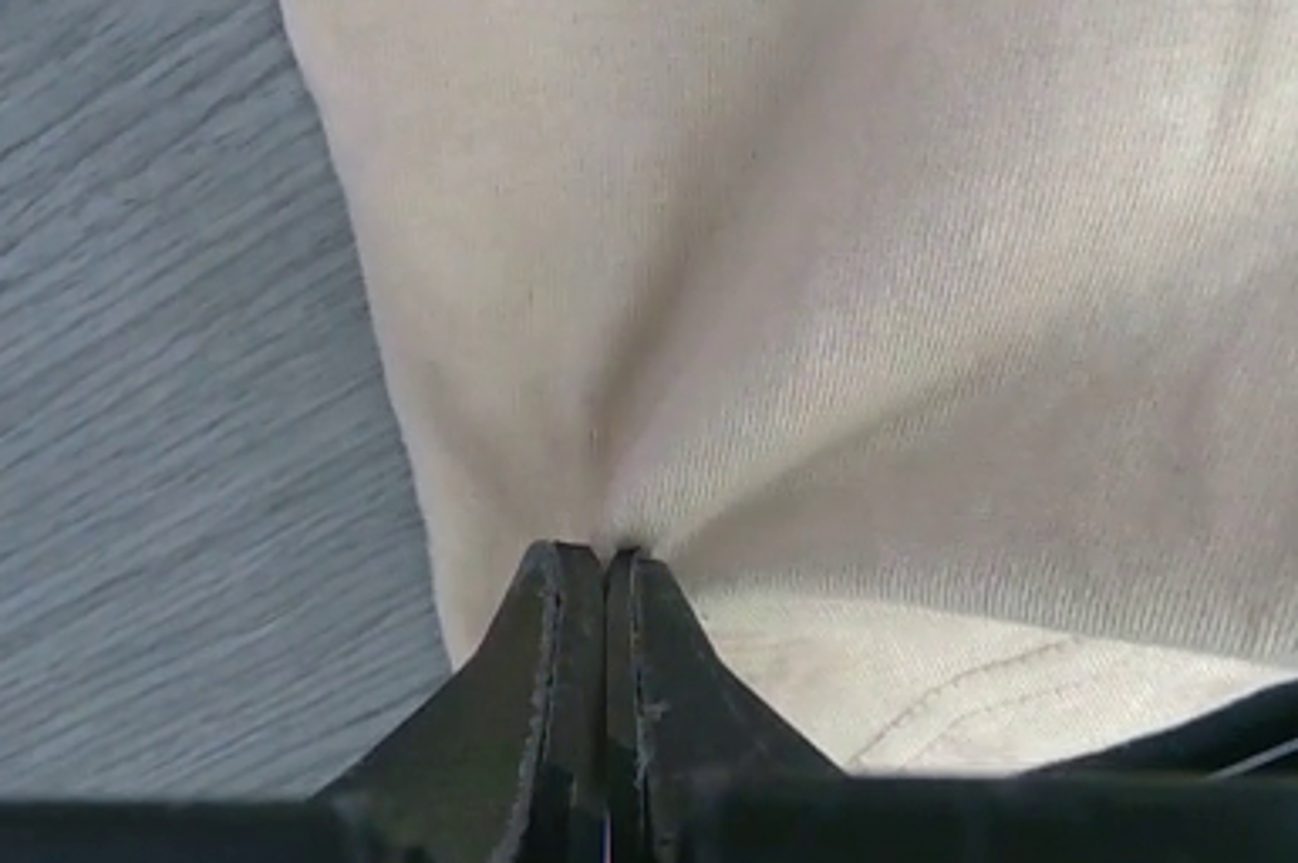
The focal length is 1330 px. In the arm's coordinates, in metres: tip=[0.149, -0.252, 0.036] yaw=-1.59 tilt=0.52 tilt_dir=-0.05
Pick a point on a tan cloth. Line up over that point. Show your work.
Tan cloth: pixel (1013, 126)
Going straight down, the gripper lands at: (599, 495)
Error right in the picture ≈ 0.045 m
Error up in the picture ≈ 0.049 m
Picture right, in the arm's axes = (cos(yaw), sin(yaw)) = (cos(-1.59), sin(-1.59)) = (-0.019, -1.000)
Picture up, in the arm's axes = (-sin(yaw), cos(yaw)) = (1.000, -0.019)
Move = error right * picture right + error up * picture up = 0.045 * (-0.019, -1.000) + 0.049 * (1.000, -0.019) = (0.048, -0.046) m
New position = tip + move = (0.149, -0.252) + (0.048, -0.046) = (0.197, -0.298) m
Distance to move = sqrt(0.048^2 + (-0.046)^2) = 0.066 m
Already lined up (within 0.02 m)? 0.066 >= 0.02, so no
